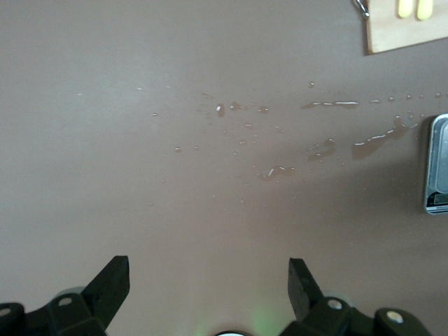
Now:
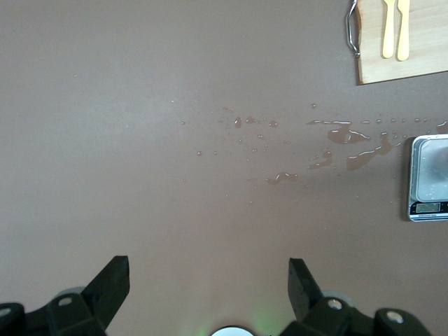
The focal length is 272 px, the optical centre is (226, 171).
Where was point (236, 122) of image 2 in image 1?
[218, 109]
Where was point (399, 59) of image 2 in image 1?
[419, 19]
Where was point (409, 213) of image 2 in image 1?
[425, 205]
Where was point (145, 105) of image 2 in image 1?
[107, 95]
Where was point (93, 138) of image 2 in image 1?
[51, 139]
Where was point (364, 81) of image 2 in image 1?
[374, 50]
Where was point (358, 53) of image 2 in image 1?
[366, 13]
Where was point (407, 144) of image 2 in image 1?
[426, 125]
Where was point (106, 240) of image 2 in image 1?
[83, 251]
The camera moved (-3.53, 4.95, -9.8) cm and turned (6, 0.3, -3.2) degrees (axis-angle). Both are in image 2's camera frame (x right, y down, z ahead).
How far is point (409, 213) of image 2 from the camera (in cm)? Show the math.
In image 1: (425, 205)
Lens distortion: small
With the camera's turn undone = (425, 205) rotated by (-6, -0.3, 3.2) degrees = (424, 246)
Disparity in y = 246 − 213 = 33 px
Pixels from centre = 246 − 171 = 75 px
Depth = (focal length × move down − pixels from centre × move ahead) ÷ disparity = (272 × 4.95 − 75 × (-9.8)) ÷ 33 = (1346.4 − (-735)) ÷ 33 = 2081.4 ÷ 33 = 63.1 cm
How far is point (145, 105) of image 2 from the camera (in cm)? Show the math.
In image 1: (107, 95)
Lens distortion: small
With the camera's turn undone = (107, 95) rotated by (-6, -0.3, 3.2) degrees = (112, 118)
Disparity in x = 112 − 145 = -33 px
Pixels from centre = 112 − 226 = -114 px
Depth = (focal length × move right − pixels from centre × move ahead) ÷ disparity = (272 × (-3.53) − (-114) × (-9.8)) ÷ (-33) = (-960.16 − 1117.2) ÷ (-33) = -2077.36 ÷ (-33) = 63.0 cm
